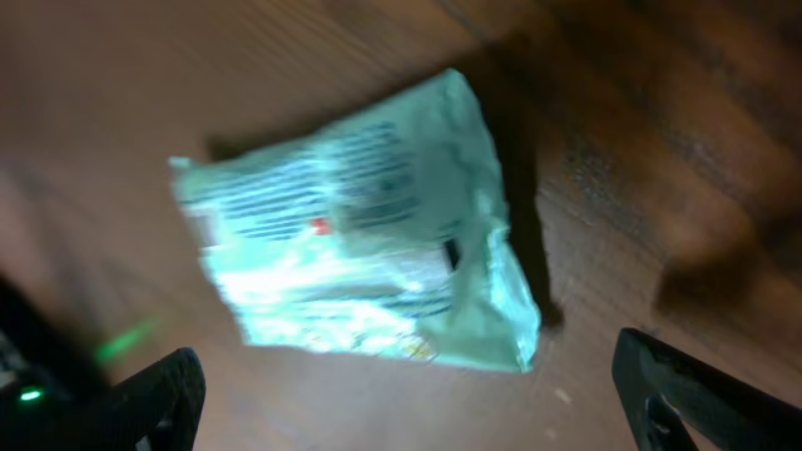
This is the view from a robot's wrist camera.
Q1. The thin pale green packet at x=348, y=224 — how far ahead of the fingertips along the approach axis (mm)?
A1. 29 millimeters

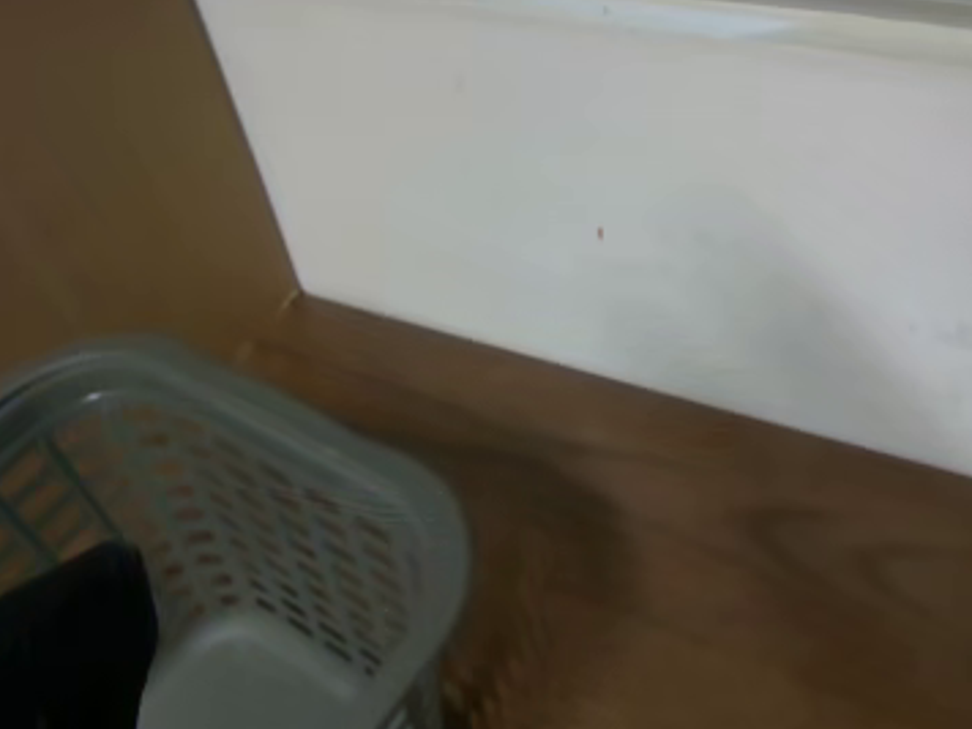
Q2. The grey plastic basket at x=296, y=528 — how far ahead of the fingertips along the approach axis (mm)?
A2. 318 millimeters

